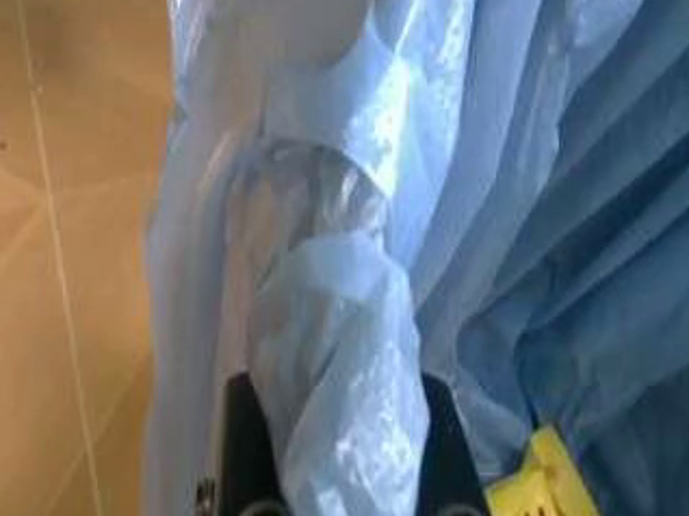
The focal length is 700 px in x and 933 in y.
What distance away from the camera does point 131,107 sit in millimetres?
704

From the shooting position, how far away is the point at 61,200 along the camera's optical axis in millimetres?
630

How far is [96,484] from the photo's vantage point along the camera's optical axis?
507 mm

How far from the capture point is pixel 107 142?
674 millimetres

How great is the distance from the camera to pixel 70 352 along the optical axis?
557 mm

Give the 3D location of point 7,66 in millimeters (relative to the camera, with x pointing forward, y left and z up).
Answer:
(698, 342, 146)

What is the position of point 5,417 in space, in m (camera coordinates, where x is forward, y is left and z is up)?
(0.517, 0.264, -0.092)

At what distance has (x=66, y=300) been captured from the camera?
0.580 m

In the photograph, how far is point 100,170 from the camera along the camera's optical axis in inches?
25.84

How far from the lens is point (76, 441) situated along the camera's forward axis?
0.521 metres

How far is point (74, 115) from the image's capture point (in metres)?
0.683

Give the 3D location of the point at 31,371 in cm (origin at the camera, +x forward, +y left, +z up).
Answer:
(54.1, 25.3, -6.8)
